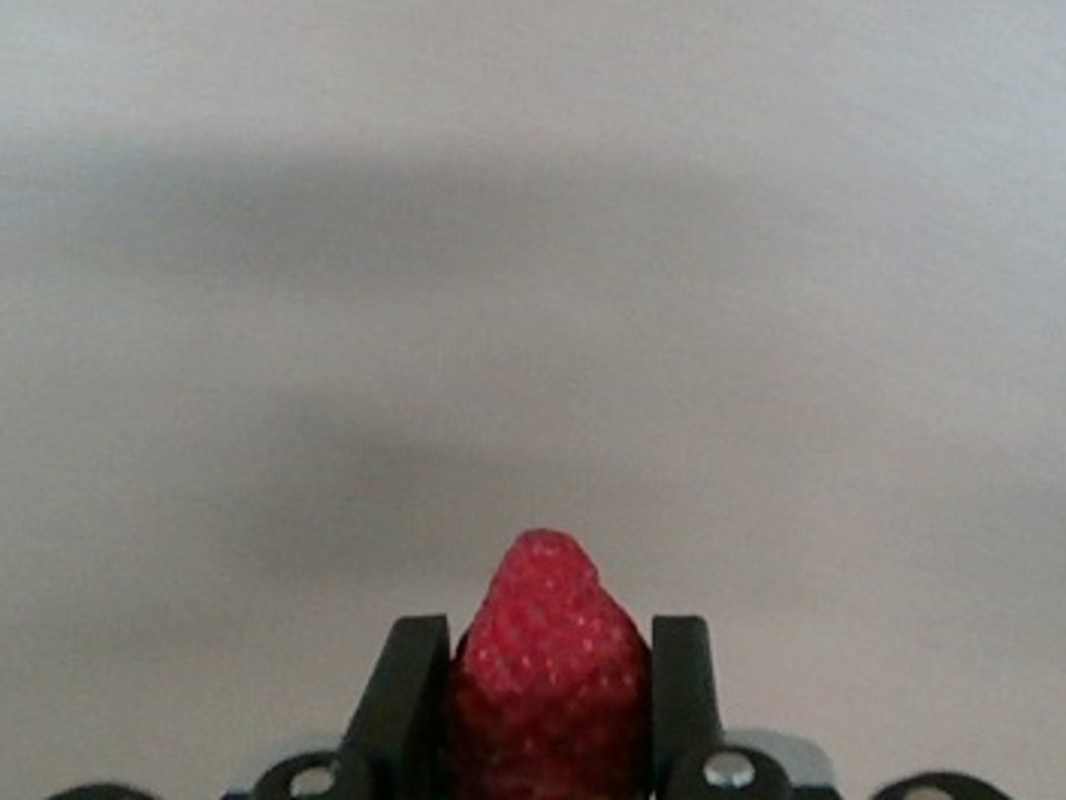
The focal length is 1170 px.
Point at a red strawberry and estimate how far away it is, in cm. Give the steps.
Location: (548, 695)
Endpoints: (448, 691), (647, 691)
Size in the image = 647 - 448 = 199 px
Physical size: about 2.4 cm
Distance = focal length * physical size / size in the image = 1170 * 2.4 / 199 = 14.1 cm
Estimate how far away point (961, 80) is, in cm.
25.9
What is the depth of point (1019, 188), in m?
0.261
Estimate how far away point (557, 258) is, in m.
0.271
